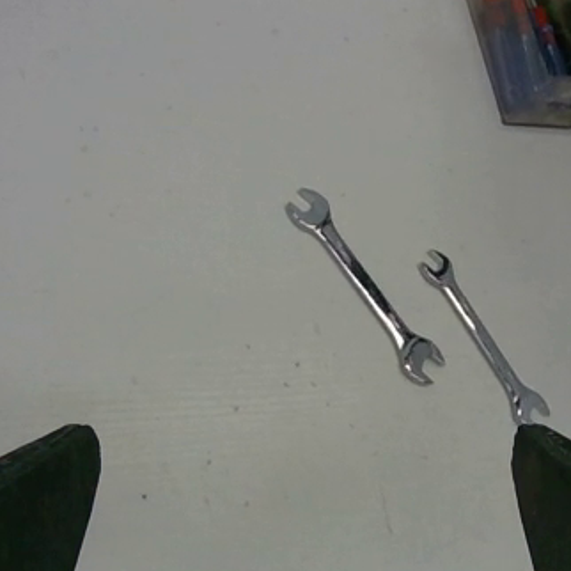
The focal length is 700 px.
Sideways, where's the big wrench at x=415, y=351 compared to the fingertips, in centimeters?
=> Should be 6.2 centimeters right.
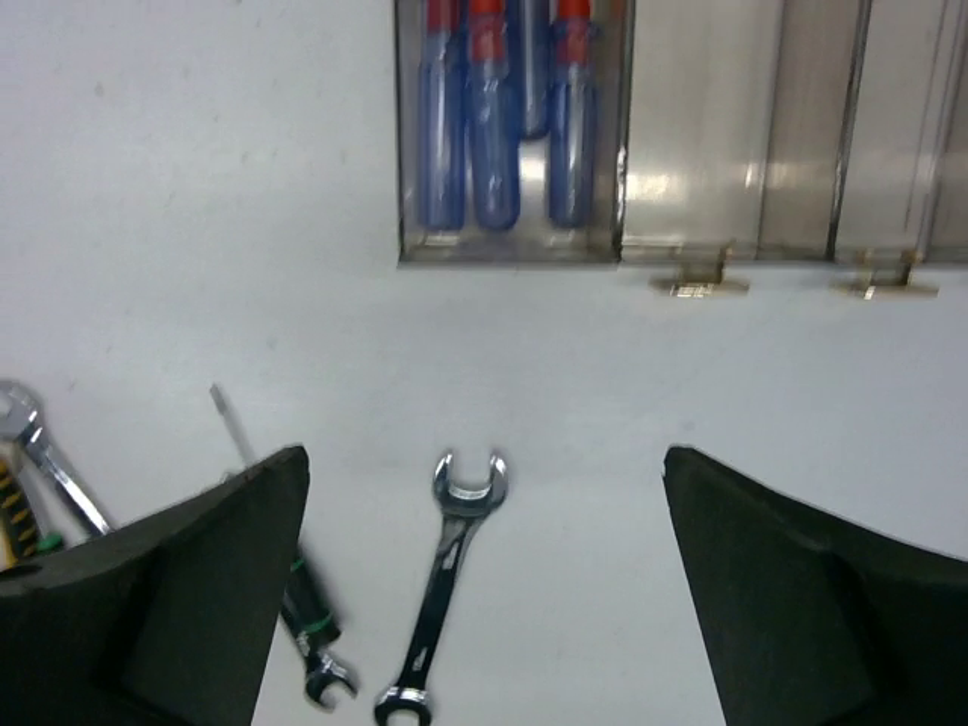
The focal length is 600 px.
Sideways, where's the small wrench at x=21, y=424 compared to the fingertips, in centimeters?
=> Should be 22.6 centimeters left.
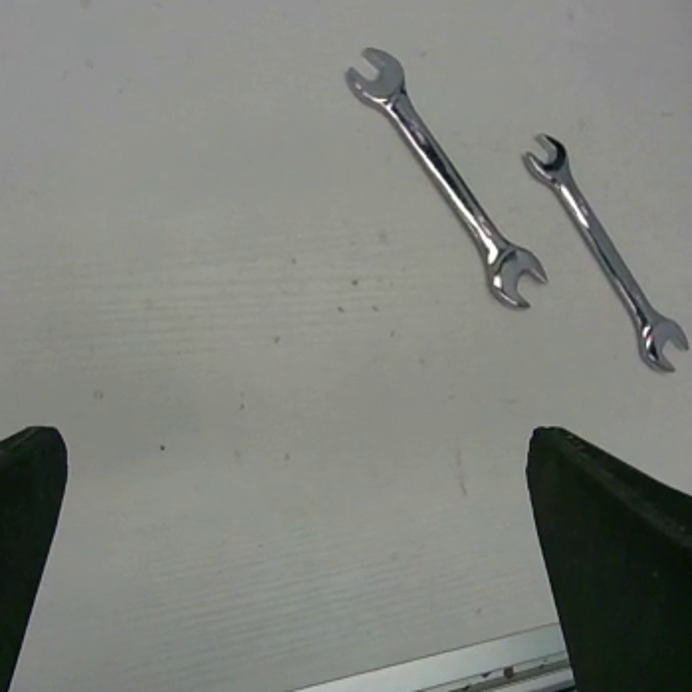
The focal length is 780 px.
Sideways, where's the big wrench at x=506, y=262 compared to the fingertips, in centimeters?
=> Should be 10.0 centimeters right.
